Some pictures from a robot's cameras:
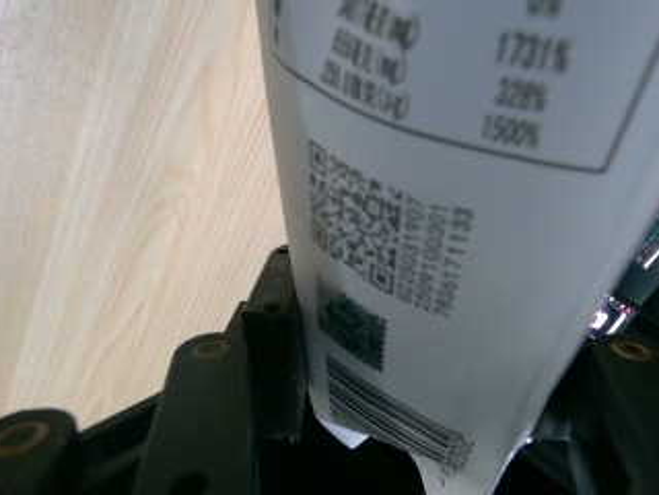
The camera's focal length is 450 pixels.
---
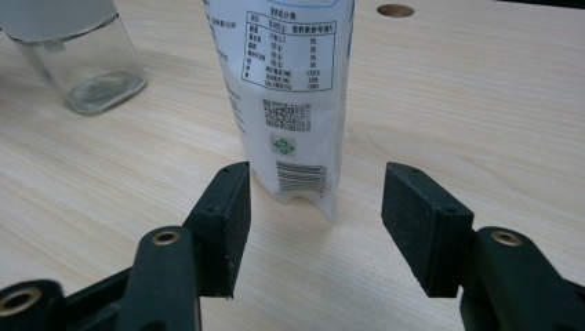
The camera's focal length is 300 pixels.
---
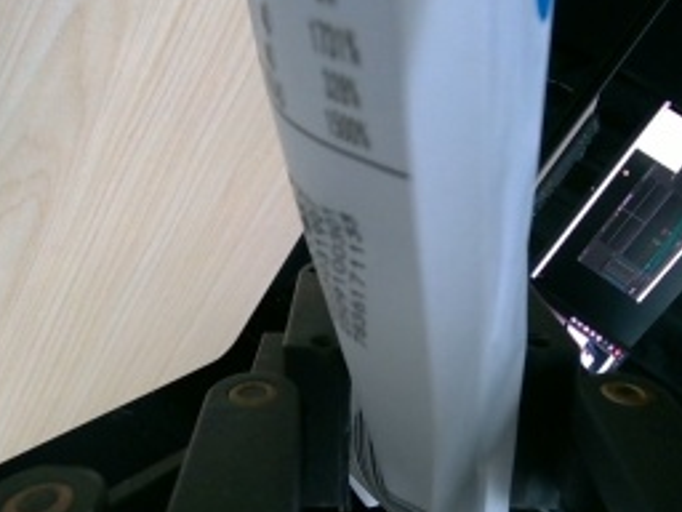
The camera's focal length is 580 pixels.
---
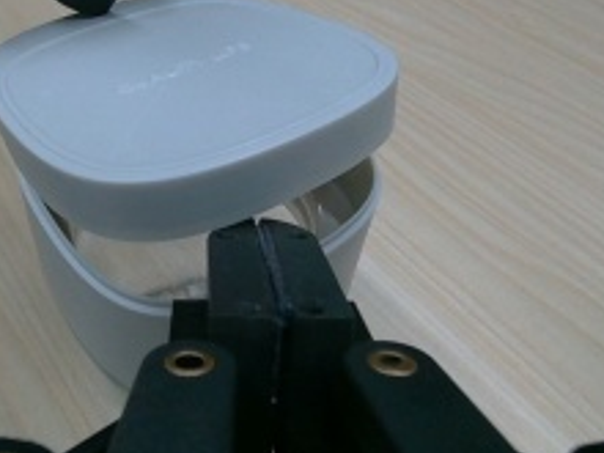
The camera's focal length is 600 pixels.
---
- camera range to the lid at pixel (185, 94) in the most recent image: 0.101 meters
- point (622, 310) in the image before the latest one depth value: 1.243 meters
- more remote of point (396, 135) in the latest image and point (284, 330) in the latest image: Point (396, 135) in the latest image
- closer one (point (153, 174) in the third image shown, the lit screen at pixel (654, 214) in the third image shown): Point (153, 174) in the third image shown
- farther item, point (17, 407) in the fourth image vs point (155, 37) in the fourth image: Point (17, 407) in the fourth image
